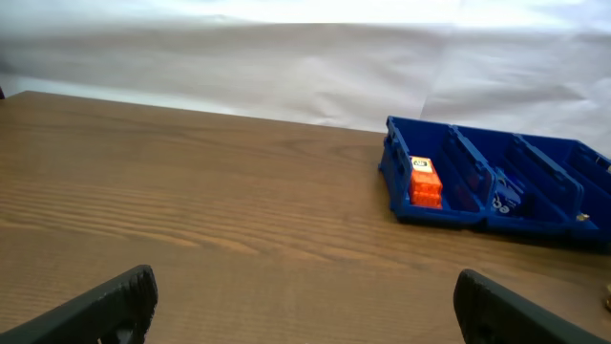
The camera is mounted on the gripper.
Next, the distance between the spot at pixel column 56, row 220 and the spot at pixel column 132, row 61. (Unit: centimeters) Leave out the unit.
36.5
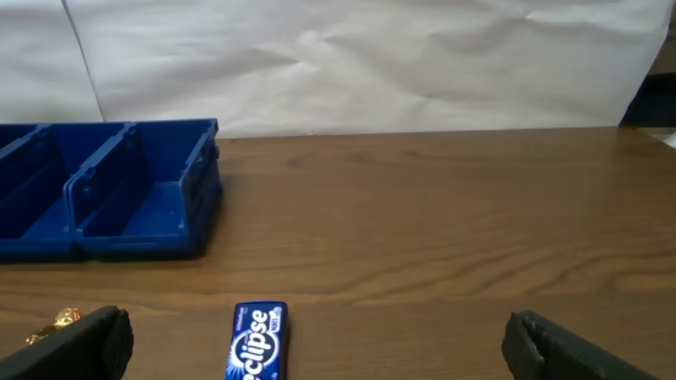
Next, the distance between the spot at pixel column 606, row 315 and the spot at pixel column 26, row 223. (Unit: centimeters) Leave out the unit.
54.3
